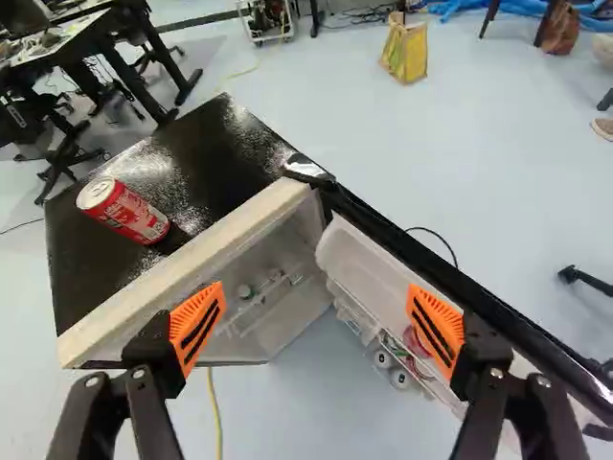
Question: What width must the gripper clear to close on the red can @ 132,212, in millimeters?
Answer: around 60 millimeters

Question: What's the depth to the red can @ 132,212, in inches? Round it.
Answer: around 12 inches

